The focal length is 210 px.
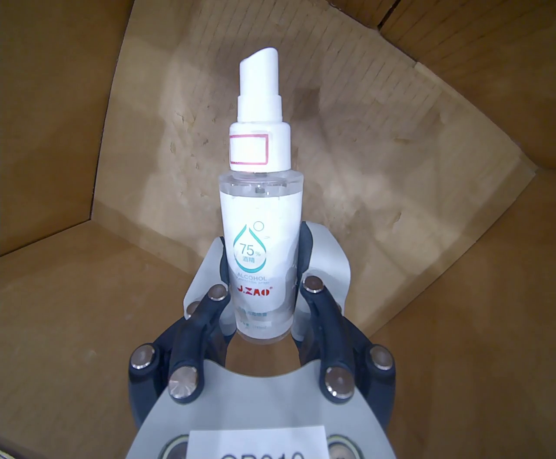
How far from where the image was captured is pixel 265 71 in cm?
7.9

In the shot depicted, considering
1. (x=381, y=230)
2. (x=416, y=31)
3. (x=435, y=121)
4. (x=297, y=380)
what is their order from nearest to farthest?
(x=297, y=380)
(x=416, y=31)
(x=435, y=121)
(x=381, y=230)

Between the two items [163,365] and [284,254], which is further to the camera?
[284,254]

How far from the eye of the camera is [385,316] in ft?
0.61

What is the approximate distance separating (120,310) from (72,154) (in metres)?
0.11

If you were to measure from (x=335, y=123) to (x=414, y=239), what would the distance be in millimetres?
105

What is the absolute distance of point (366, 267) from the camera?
0.17 metres

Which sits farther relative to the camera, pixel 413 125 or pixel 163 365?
pixel 413 125

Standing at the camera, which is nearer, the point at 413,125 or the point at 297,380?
the point at 297,380

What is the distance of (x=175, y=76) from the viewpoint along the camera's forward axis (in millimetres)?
133

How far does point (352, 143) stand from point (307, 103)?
3.9cm

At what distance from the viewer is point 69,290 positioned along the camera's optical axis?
128 millimetres

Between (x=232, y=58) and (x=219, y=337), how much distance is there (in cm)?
15.5

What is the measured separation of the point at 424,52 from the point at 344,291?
0.424 feet

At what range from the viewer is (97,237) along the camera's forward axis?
0.17m

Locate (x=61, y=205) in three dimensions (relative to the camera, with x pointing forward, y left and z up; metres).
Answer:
(0.145, 0.156, 0.018)

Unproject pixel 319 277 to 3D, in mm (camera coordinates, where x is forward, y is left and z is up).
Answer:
(91, -20, -21)

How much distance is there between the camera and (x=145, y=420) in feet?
0.16

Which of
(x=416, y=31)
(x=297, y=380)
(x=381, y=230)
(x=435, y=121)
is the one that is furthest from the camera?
(x=381, y=230)

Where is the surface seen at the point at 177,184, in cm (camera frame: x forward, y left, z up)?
(16.4, 7.5, 3.4)

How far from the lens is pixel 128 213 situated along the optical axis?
179mm

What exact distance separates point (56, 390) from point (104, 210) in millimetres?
137

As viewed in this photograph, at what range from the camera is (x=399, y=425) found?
0.14 meters
